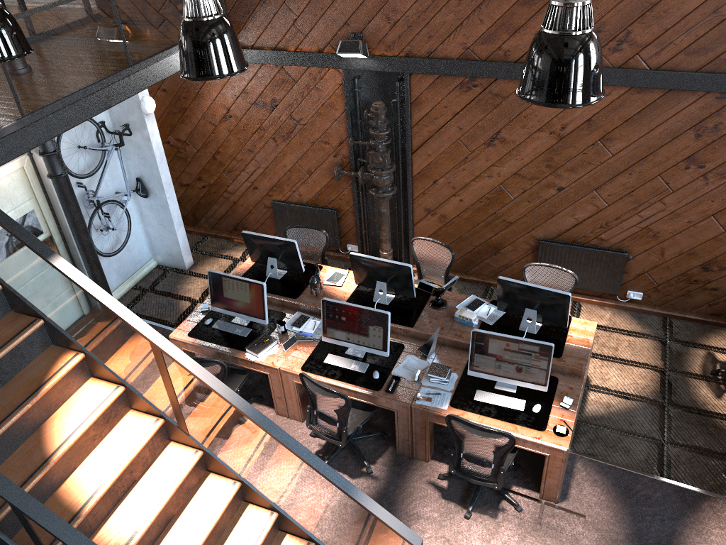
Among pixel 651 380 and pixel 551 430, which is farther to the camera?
pixel 651 380

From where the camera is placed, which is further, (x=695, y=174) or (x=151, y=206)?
(x=151, y=206)

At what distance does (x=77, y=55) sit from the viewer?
5658 millimetres

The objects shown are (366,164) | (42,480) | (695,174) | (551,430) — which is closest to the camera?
(42,480)

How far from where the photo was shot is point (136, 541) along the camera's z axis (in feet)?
12.4

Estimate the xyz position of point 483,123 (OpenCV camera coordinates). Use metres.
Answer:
(1.36, -1.68, 7.10)

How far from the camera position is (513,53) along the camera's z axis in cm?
655

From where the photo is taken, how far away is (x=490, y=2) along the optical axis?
20.9 feet

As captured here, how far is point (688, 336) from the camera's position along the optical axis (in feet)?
23.7

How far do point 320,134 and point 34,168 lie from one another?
132 inches

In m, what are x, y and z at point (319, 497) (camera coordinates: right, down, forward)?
(-0.28, 1.47, 4.11)

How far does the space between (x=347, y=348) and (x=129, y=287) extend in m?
3.94

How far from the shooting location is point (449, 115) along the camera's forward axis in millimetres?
7198

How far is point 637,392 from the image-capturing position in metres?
6.57

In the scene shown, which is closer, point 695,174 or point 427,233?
point 695,174

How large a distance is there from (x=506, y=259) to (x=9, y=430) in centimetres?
588

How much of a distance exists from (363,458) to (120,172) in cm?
497

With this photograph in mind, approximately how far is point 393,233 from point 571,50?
575cm

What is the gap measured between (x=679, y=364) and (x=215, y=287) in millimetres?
5092

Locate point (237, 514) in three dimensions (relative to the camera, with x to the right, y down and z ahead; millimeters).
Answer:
(-877, 1698, 4409)

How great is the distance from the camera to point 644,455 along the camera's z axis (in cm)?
593

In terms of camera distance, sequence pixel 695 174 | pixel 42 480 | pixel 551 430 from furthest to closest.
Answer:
pixel 695 174, pixel 551 430, pixel 42 480

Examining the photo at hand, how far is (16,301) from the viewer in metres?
4.16
